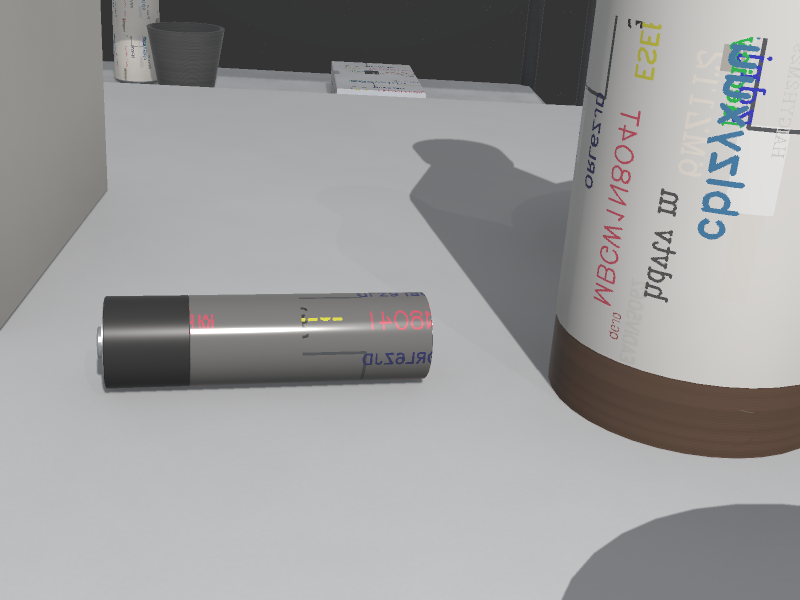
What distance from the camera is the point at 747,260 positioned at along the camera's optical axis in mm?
185

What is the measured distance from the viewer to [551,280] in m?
0.284

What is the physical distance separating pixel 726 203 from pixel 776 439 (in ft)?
0.163

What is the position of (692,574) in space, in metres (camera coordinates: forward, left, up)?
(0.164, -0.046, -0.043)

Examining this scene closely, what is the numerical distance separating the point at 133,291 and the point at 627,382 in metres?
0.124

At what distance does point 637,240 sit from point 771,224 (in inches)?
0.92

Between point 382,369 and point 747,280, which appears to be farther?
point 382,369

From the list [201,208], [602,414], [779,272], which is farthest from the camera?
[201,208]

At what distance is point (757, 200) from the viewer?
181 millimetres

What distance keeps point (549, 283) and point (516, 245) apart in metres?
0.031

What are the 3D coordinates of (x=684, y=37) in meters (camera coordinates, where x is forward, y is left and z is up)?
(0.177, -0.048, 0.044)

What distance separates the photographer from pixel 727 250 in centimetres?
18.4

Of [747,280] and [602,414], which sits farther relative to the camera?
[602,414]

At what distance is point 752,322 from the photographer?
189 millimetres

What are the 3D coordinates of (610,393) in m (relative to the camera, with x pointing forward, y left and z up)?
(0.204, -0.041, -0.018)

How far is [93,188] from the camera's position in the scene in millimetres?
313

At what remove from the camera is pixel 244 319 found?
8.08 inches

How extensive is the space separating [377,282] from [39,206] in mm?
86

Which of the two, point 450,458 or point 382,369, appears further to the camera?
point 382,369

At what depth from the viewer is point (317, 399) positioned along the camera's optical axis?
0.691 feet

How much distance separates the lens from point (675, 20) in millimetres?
177

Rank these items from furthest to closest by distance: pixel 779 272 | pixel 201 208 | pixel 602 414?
pixel 201 208, pixel 602 414, pixel 779 272

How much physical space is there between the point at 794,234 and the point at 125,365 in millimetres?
125
